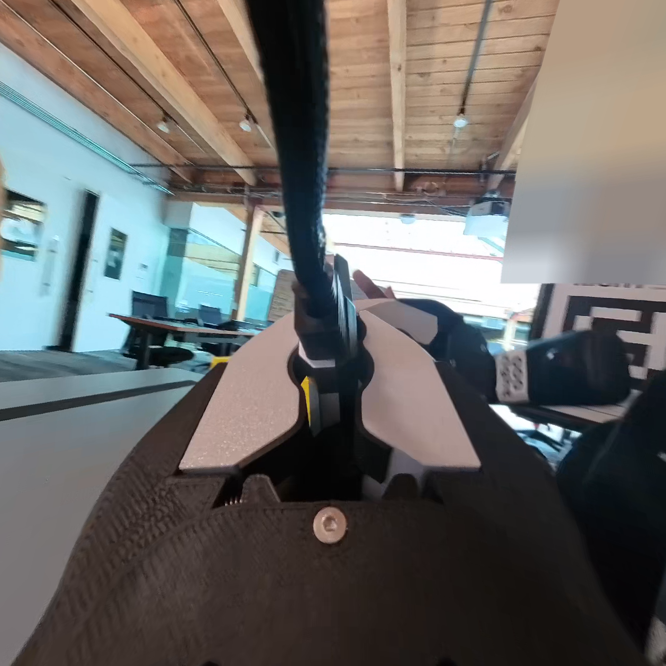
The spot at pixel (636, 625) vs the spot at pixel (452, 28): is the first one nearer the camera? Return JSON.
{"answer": true}
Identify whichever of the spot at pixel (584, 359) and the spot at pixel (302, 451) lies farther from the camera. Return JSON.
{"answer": "spot at pixel (584, 359)"}
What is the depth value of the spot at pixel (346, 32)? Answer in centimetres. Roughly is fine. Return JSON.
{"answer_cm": 240}
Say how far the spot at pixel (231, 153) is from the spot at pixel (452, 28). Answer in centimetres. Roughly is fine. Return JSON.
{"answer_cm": 309}
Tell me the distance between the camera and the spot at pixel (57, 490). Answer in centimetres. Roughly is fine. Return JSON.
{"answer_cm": 25}
